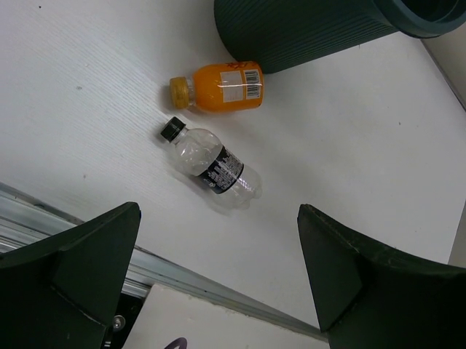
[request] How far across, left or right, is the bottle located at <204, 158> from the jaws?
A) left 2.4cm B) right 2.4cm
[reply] A
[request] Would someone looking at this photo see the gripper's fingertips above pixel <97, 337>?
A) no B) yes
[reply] B
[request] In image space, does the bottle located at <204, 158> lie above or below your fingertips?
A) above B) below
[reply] A
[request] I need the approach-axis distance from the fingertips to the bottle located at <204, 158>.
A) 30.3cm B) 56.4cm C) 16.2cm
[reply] C
